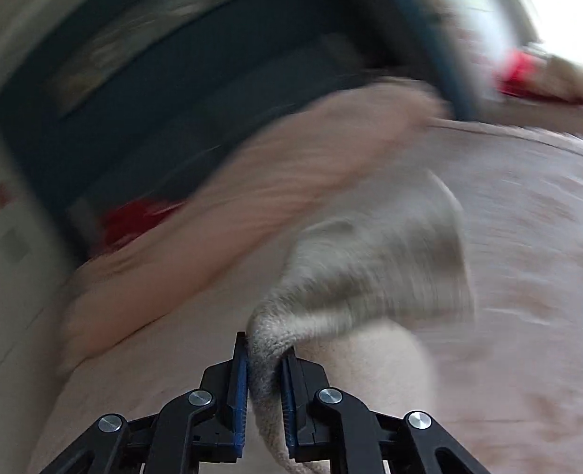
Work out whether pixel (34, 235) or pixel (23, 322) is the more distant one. pixel (34, 235)
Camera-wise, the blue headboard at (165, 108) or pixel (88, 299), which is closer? pixel (88, 299)
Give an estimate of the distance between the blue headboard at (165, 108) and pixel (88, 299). 1.18 m
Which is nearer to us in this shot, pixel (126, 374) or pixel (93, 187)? pixel (126, 374)
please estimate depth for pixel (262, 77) 1.52 m
